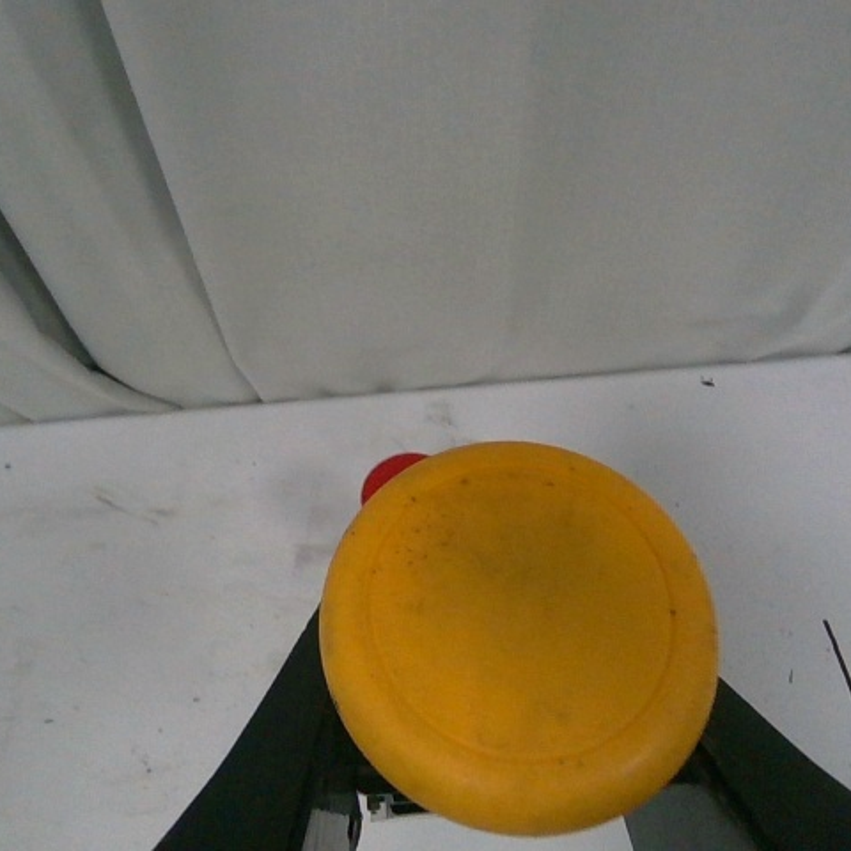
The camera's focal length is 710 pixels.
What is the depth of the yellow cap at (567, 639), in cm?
6.7
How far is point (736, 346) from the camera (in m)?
0.365
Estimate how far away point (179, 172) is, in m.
0.248
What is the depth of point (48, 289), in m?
0.305
